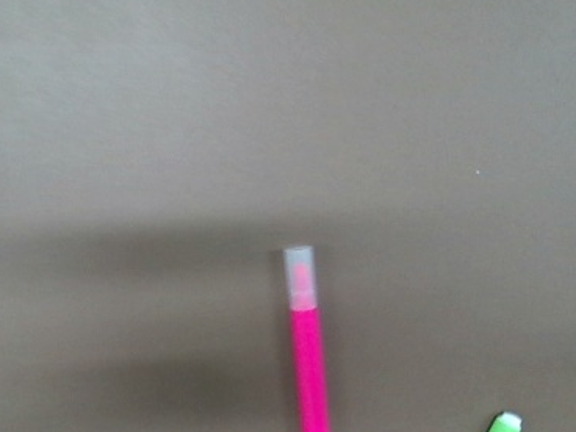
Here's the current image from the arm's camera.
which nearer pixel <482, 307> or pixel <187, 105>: Pixel <187, 105>.
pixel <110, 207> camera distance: 33 centimeters.
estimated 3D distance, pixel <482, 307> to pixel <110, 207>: 23 centimeters.
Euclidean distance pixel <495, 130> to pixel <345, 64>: 10 centimeters.
